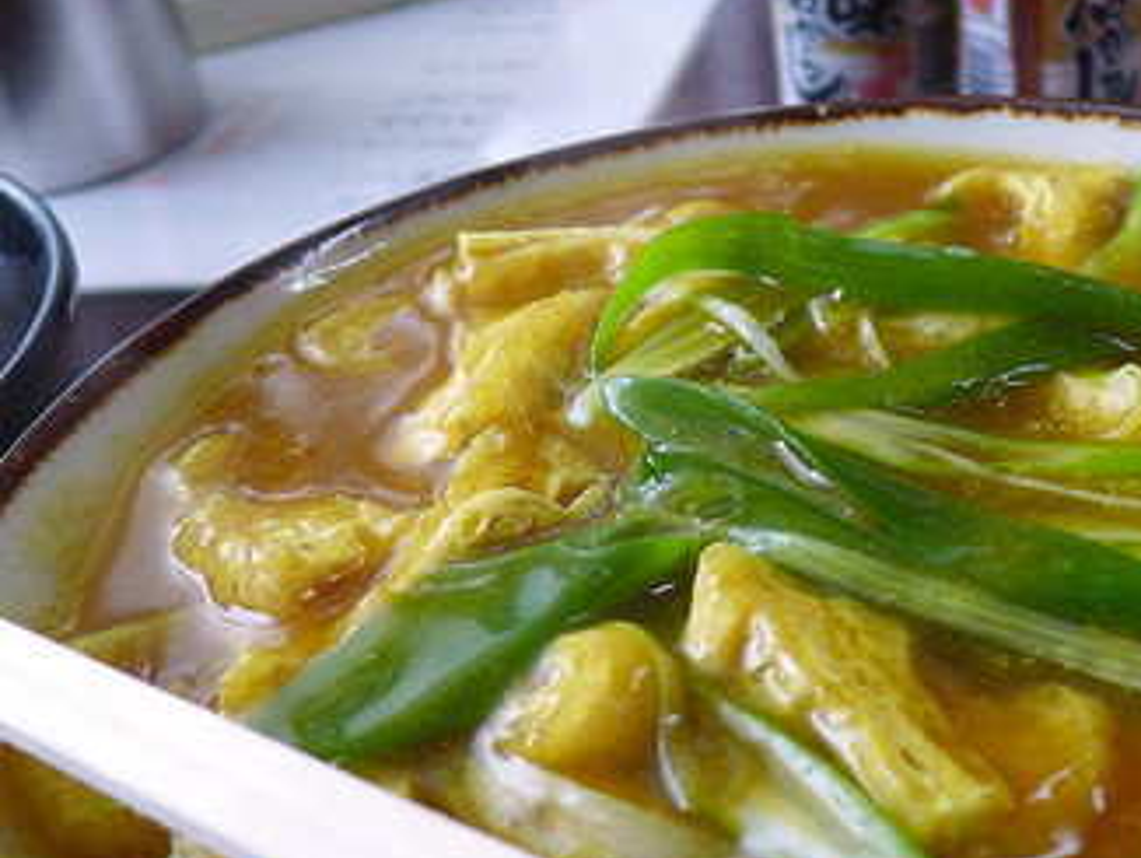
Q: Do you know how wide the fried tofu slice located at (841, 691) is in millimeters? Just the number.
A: 17
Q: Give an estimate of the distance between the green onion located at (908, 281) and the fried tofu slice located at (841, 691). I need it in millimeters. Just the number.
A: 81
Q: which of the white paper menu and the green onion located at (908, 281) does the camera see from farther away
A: white paper menu
